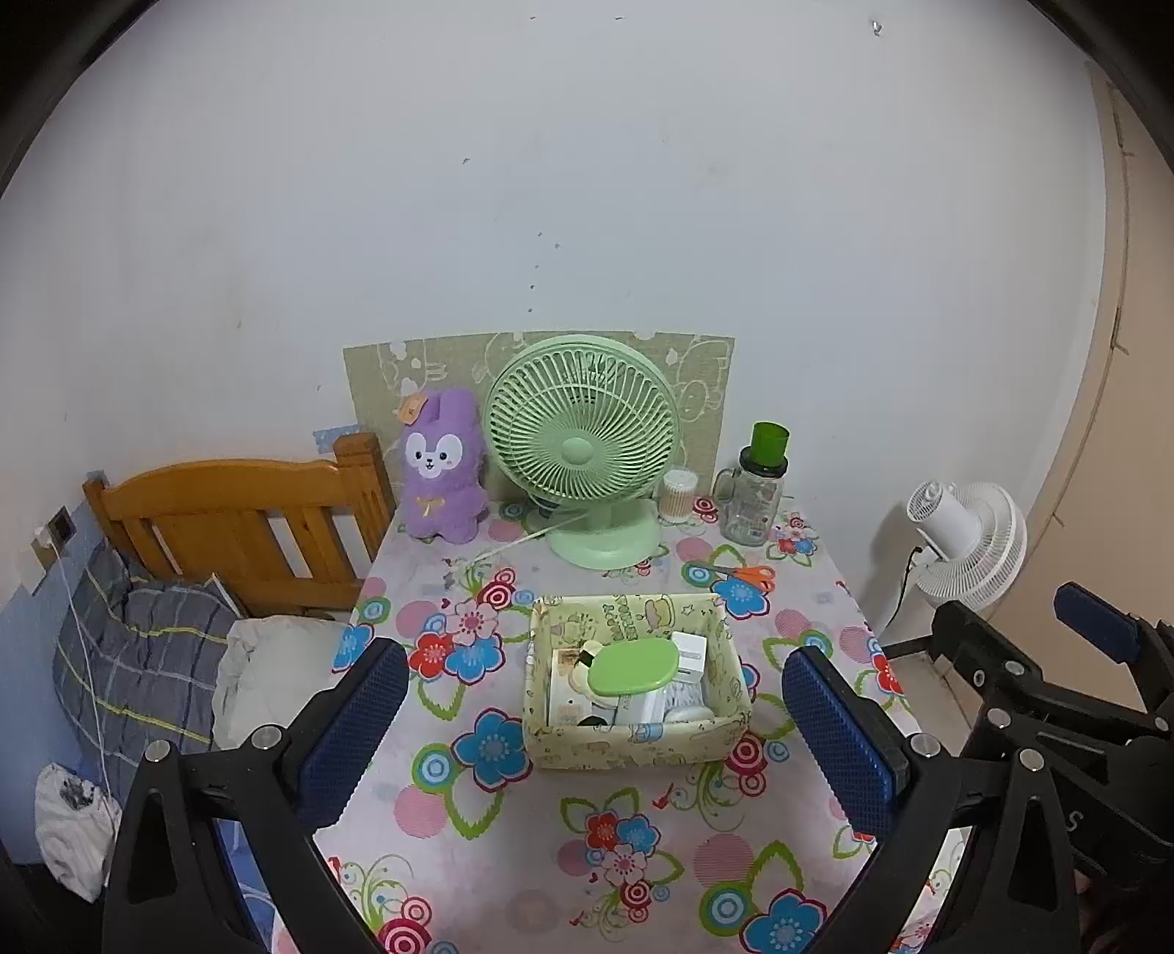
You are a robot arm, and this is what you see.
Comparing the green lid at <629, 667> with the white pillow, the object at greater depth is the white pillow.
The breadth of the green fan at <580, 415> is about 21.4cm.
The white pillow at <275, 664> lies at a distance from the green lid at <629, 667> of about 52.0cm.
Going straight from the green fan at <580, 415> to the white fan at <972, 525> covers 78.7cm.
